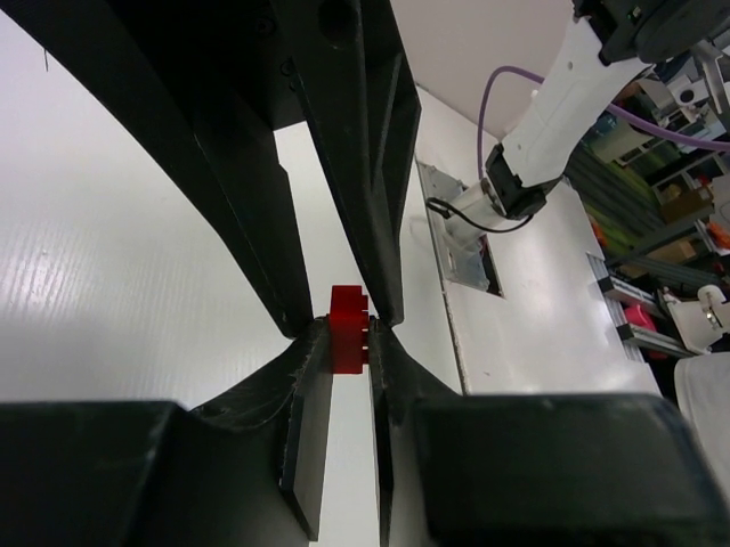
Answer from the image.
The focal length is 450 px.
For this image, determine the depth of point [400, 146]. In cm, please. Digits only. 15.1
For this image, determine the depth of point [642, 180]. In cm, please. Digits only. 559.7
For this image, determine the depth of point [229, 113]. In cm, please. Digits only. 12.6
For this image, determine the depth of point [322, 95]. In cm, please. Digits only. 10.1
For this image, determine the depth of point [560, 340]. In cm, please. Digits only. 71.5
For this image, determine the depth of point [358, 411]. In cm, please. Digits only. 40.2
